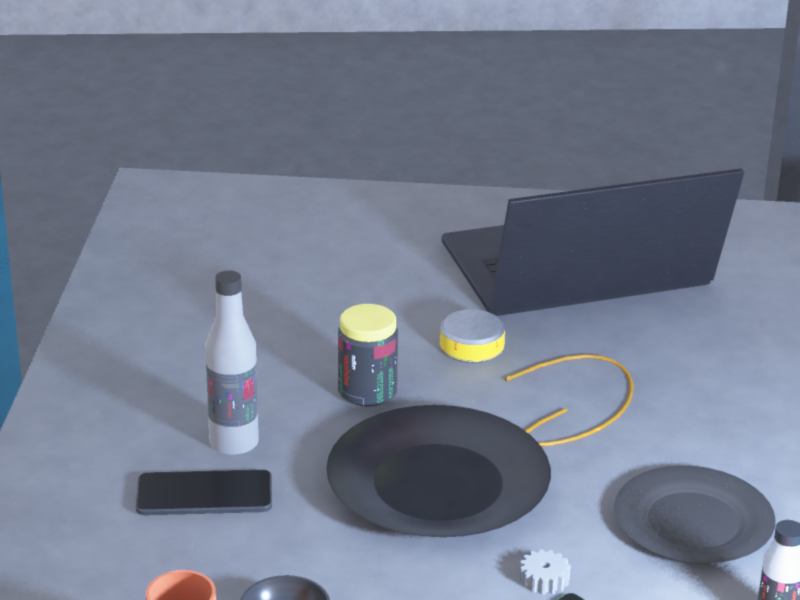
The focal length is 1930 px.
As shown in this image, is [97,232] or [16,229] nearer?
[97,232]

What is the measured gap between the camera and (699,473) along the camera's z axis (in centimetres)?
229.6

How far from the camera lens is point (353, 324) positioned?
238.5 centimetres

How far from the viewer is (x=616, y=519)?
2.238 m

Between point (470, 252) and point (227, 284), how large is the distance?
1.959 feet

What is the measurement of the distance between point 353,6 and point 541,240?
3240mm

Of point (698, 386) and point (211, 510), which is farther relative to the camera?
point (698, 386)

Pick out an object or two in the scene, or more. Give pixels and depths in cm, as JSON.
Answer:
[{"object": "laptop", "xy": [599, 243], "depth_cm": 257.3}, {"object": "can", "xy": [472, 336], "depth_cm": 250.9}]

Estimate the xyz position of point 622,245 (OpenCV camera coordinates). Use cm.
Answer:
(29.8, -7.3, 258.9)

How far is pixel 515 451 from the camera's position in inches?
91.60

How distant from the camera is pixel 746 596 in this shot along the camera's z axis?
2122mm

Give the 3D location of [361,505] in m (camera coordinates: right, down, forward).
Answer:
(-0.044, 0.237, 2.226)

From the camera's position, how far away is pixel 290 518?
2.230m

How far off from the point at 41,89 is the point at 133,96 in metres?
0.260

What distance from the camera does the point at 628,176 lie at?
194.20 inches

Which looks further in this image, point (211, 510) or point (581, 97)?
point (581, 97)

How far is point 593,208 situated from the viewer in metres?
2.521

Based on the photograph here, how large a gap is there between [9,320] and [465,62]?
2.492 metres
